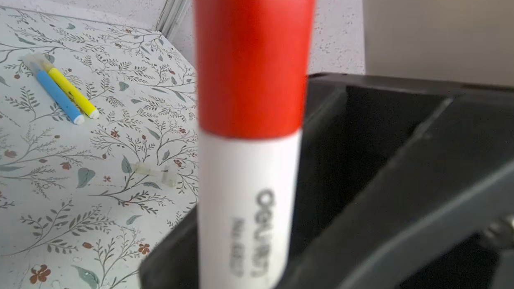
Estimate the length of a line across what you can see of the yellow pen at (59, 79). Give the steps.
True size: about 13.7 cm
Edge pixels: (35, 55), (97, 117)
Size in pixels = sqrt((97 - 35)^2 + (117 - 55)^2) = 88 px
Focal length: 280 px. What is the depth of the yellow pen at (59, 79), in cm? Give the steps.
Depth = focal length * true size / size in pixels = 280 * 13.7 / 88 = 43.6 cm
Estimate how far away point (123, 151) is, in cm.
42.0
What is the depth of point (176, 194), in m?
0.425
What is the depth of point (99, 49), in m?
0.558
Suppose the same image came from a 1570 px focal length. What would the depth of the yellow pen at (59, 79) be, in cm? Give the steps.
Depth = focal length * true size / size in pixels = 1570 * 13.7 / 88 = 244.4 cm
